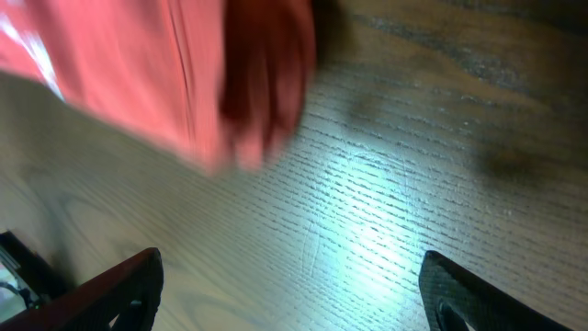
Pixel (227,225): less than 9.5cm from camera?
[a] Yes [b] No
b
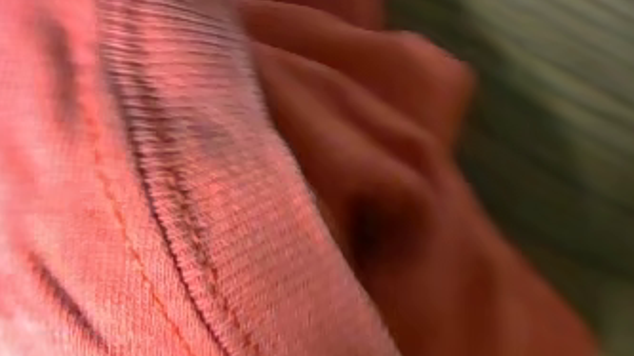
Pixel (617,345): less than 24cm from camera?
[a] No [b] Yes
b
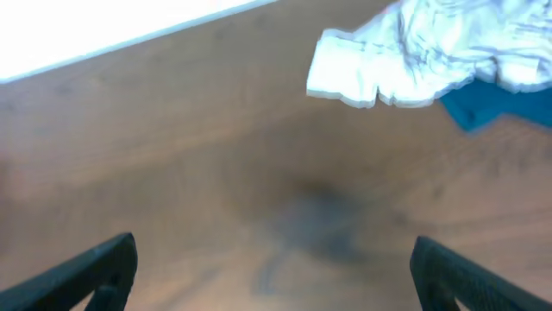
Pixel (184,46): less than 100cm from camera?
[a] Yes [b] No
a
